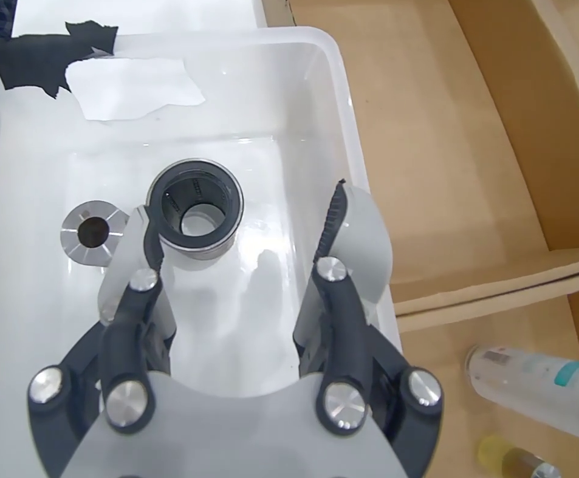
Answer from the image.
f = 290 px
the spot at pixel (167,237) z distance from camera: 14.2 centimetres.
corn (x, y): Not in the image.
black bushing pixel: (195,212)
depth at the silver collar at pixel (92,238): 15.8 centimetres.
